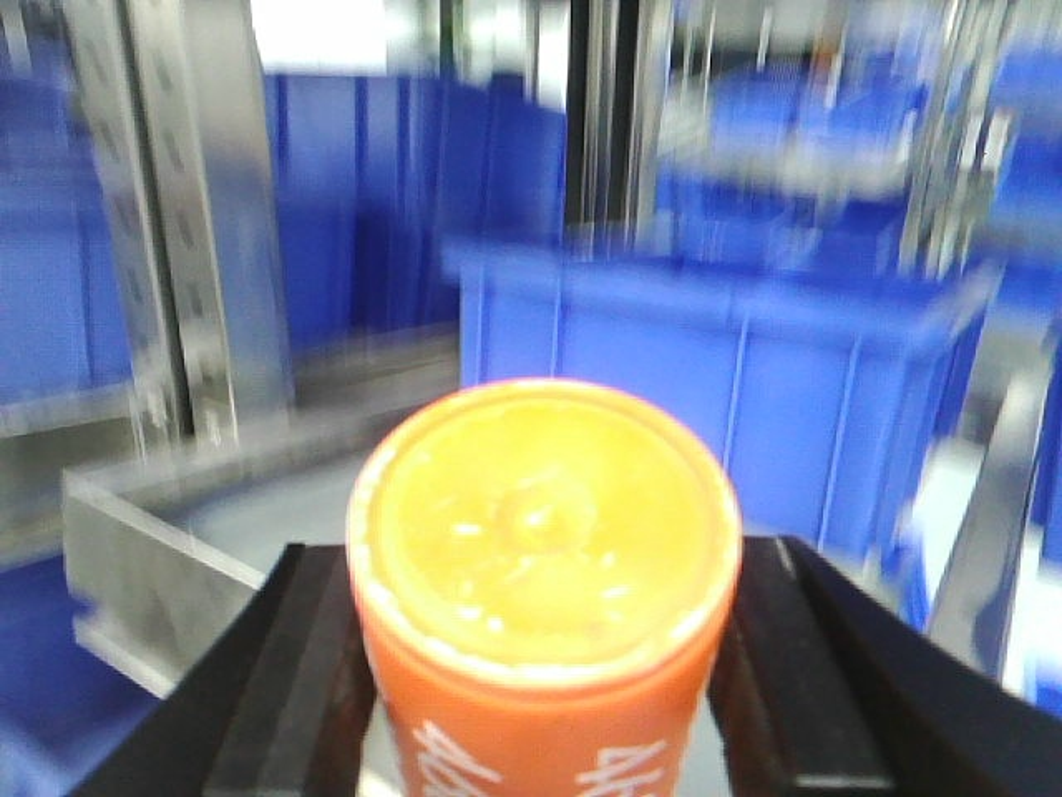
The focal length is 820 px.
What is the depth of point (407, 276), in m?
0.972
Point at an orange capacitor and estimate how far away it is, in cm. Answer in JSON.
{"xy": [546, 532], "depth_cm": 9.4}
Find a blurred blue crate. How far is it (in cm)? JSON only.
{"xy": [730, 382], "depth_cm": 53.2}
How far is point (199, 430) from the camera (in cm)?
63.3
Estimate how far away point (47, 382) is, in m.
0.661
